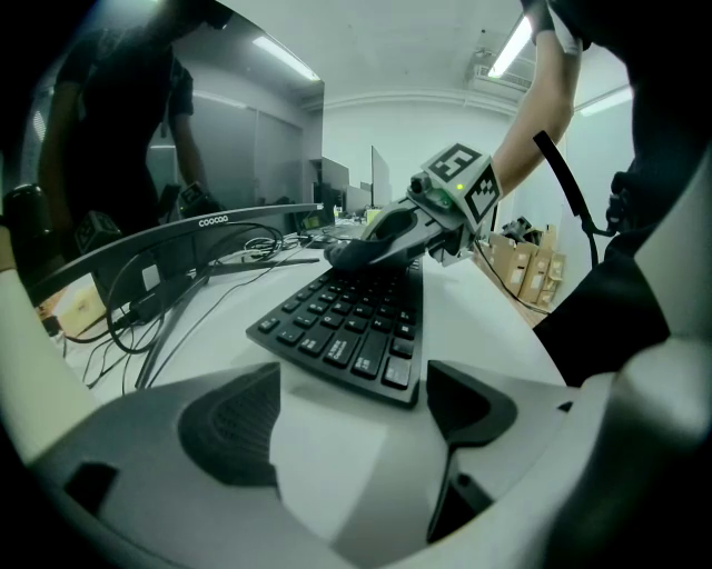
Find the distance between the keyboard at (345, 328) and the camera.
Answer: Around 12.7 centimetres
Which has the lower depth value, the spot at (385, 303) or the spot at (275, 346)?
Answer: The spot at (275, 346)
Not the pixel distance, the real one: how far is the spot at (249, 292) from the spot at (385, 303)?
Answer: Around 18.2 centimetres
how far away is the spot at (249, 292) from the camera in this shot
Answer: Around 20.8 centimetres
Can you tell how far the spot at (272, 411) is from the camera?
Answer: Around 6.4 centimetres
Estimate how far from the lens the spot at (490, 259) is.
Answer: Around 145.5 centimetres
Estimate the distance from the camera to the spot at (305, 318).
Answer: Around 13.3 centimetres
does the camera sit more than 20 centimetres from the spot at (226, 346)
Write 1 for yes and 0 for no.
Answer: 0
